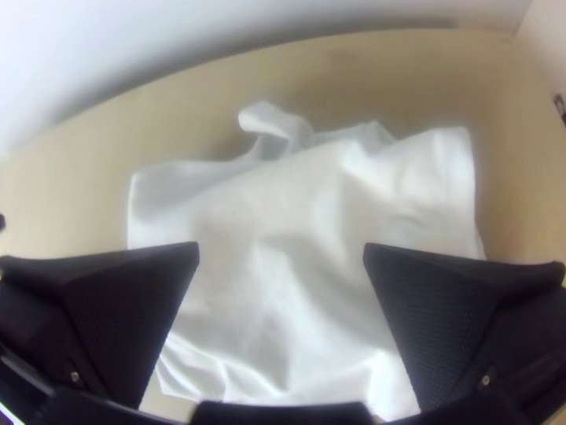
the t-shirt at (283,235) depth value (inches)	6.1
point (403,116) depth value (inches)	9.7
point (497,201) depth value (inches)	8.1
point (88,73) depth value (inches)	18.3
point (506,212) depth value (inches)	8.0
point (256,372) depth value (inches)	5.7
